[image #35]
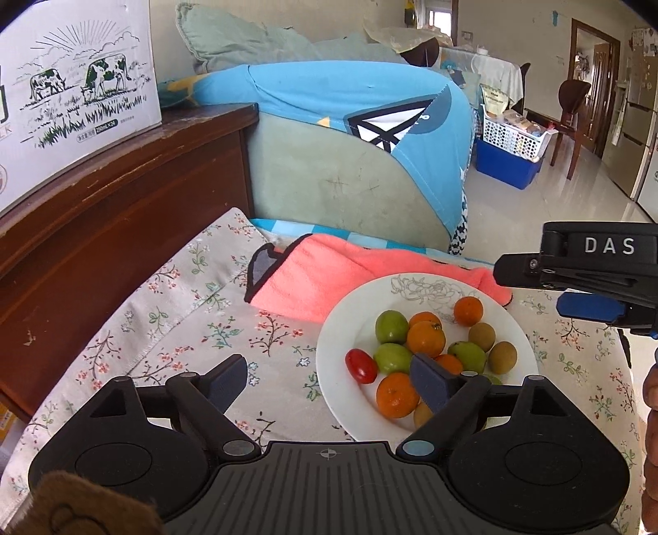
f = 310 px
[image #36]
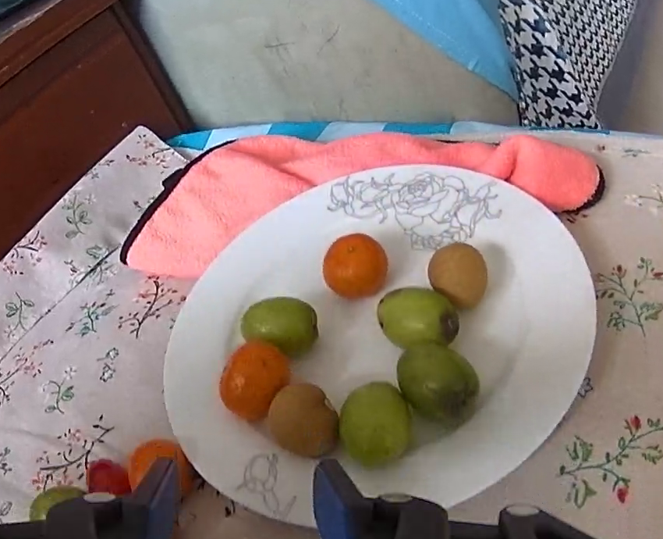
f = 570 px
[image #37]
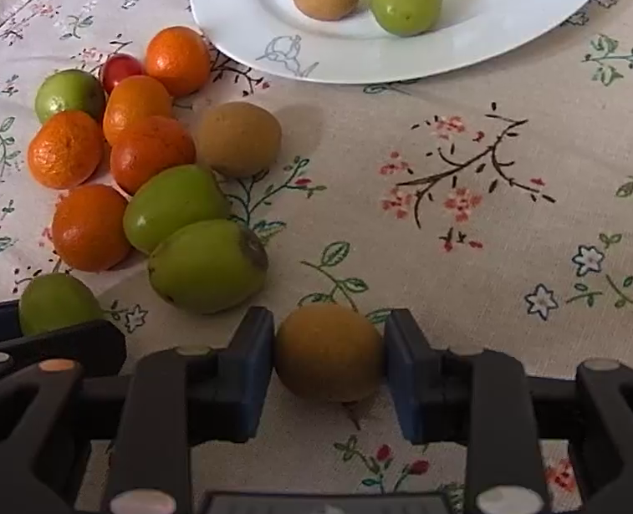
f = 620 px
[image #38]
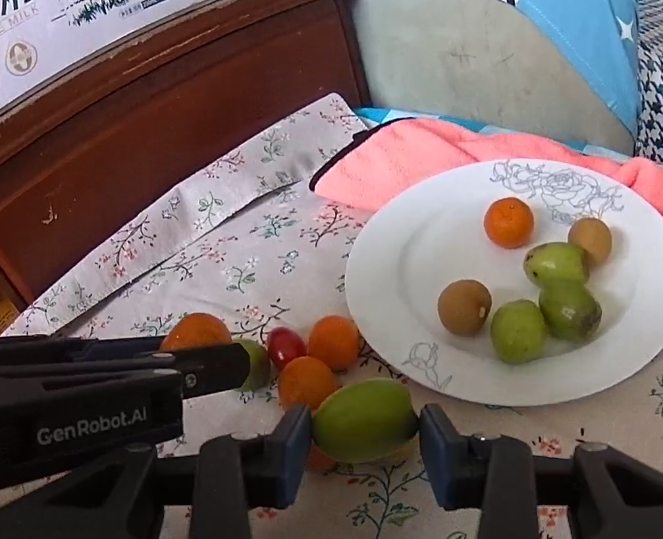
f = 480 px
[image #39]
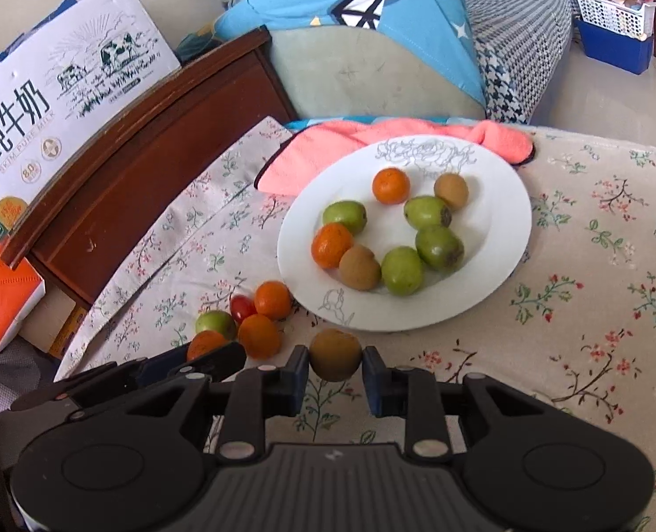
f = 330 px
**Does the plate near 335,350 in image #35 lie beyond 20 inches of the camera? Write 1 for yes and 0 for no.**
0

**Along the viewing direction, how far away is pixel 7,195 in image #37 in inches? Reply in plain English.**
It's about 10.4 inches away.

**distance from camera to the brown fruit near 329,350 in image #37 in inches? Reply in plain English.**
Its depth is about 5.2 inches.

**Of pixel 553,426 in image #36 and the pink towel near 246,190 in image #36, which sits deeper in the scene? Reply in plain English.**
It would be the pink towel near 246,190 in image #36.

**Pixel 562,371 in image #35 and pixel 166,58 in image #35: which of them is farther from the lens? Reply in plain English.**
That would be pixel 166,58 in image #35.

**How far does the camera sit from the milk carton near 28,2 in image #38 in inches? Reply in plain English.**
About 13.2 inches from the camera.

